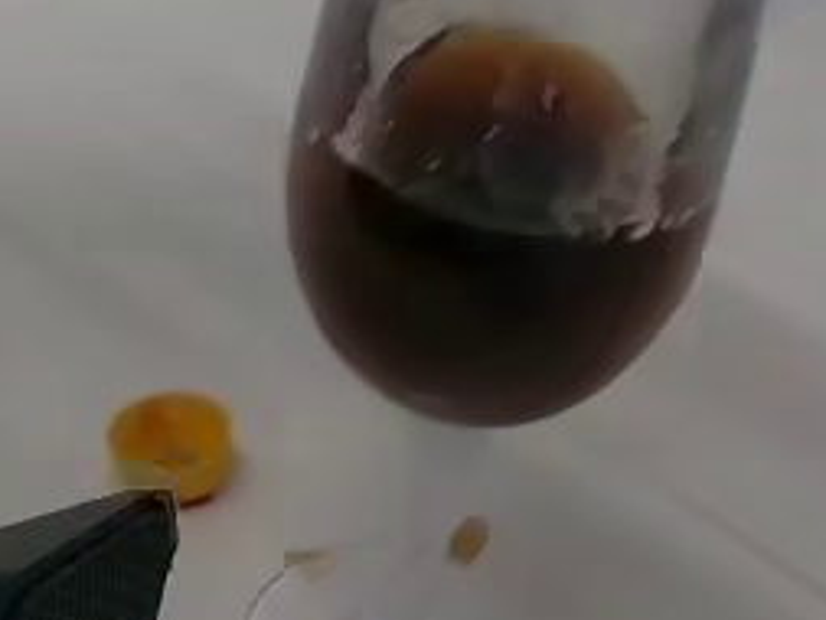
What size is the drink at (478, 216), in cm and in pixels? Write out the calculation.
Physical size ≈ 5.8 cm
Edge pixels: (382, 89), (604, 384)
Apparent size = √((604 − 382)² + (384 − 89)²) = 369 px
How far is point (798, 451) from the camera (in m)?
0.37
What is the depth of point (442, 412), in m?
0.20
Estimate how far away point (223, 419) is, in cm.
31.7
